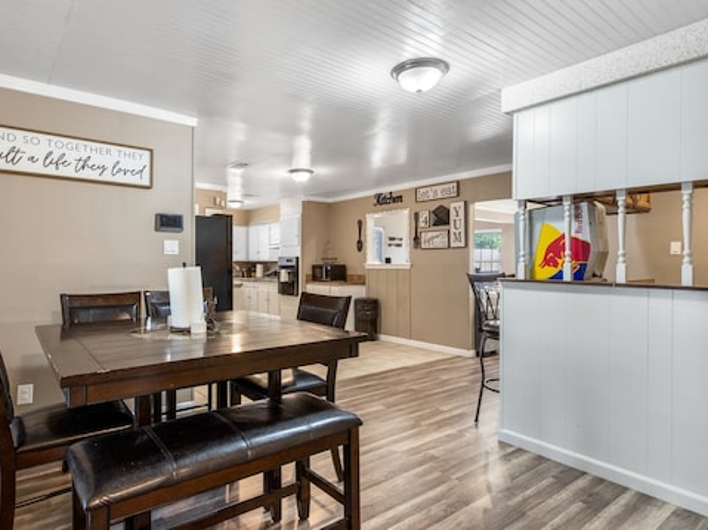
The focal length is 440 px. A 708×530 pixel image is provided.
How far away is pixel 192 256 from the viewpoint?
347 cm

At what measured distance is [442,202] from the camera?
613 cm

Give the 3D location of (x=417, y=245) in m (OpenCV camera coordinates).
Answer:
(0.89, -0.28, 6.47)

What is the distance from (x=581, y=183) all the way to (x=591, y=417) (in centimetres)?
135

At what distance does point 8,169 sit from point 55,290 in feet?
2.69

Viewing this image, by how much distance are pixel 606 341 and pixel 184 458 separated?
233 cm

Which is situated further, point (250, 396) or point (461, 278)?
point (461, 278)

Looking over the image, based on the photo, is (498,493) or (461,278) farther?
(461,278)

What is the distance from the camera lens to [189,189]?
11.2ft

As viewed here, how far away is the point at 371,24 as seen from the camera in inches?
87.9

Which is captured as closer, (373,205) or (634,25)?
(634,25)

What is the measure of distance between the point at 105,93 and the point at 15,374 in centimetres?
197

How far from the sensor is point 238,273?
9052 mm

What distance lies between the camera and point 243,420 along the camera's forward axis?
1.62m

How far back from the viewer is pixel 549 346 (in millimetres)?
2845

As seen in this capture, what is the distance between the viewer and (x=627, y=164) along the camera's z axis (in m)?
2.56

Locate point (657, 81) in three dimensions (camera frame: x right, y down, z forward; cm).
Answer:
(157, -96, 247)

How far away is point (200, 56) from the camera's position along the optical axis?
2.48m

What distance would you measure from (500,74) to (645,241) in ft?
8.45

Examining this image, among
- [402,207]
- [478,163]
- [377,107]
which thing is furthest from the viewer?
[402,207]

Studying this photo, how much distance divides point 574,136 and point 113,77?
2870 millimetres

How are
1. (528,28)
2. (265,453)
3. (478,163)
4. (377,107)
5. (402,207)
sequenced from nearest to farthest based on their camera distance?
(265,453)
(528,28)
(377,107)
(478,163)
(402,207)

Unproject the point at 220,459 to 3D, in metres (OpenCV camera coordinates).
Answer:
(-0.43, 0.63, 1.38)
